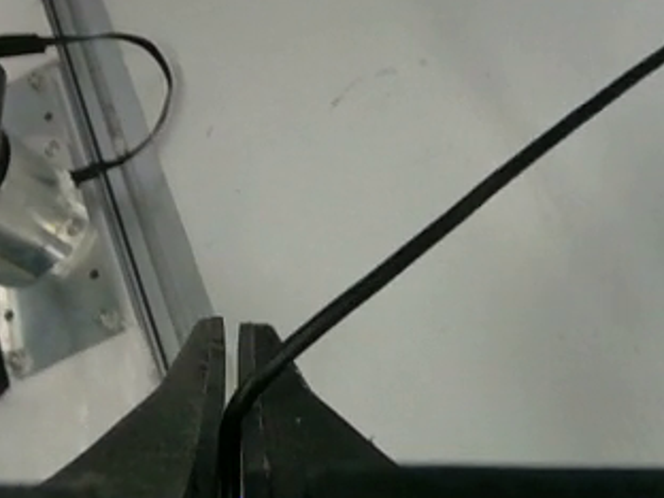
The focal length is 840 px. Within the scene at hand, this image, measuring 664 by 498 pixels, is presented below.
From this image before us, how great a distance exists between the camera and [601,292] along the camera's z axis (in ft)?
1.428

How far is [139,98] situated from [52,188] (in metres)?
0.095

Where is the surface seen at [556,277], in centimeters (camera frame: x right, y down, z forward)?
(11.3, 1.4, 44.2)

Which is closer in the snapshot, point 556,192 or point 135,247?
point 556,192

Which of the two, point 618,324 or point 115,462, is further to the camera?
point 618,324

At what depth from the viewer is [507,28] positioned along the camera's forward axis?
0.490 meters

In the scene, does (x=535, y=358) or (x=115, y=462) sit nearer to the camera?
(x=115, y=462)

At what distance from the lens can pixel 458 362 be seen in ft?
1.440

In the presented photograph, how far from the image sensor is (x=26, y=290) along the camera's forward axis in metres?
0.489

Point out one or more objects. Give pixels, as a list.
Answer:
- cord (567,126)

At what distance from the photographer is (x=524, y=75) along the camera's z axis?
0.479m

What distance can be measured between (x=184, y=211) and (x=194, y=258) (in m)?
0.031

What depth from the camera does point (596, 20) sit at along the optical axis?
18.88 inches

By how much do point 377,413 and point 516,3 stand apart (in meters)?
0.248

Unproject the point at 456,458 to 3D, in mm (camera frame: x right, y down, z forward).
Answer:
(60, 102, 426)

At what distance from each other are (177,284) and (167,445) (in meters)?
0.405

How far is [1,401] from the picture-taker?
480mm

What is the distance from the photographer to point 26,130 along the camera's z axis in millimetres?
521
